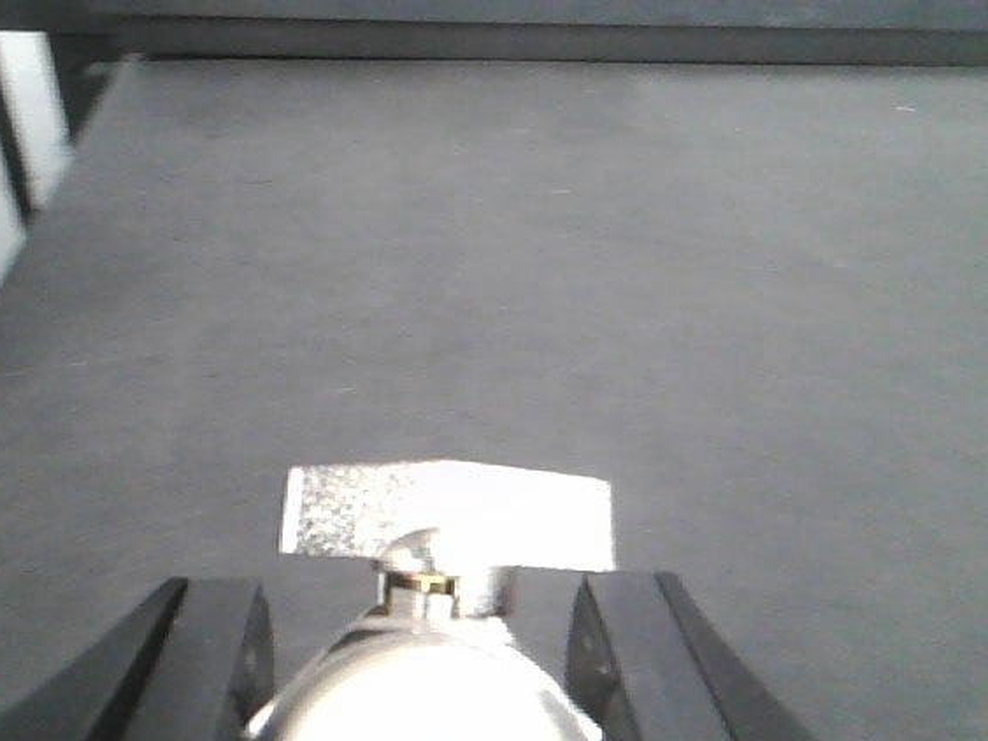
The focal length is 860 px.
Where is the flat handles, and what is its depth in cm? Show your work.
Location: (444, 513)
Edge pixels: (283, 518), (611, 518)
Apparent span = 611 − 283 = 328 px
Actual span ≈ 5.0 cm
Distance from the camera = focal length × actual span ÷ apparent span = 860 × 5.0 ÷ 328 = 13.1 cm
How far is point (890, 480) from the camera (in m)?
0.48
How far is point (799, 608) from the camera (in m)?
0.41
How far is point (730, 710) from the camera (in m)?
0.09
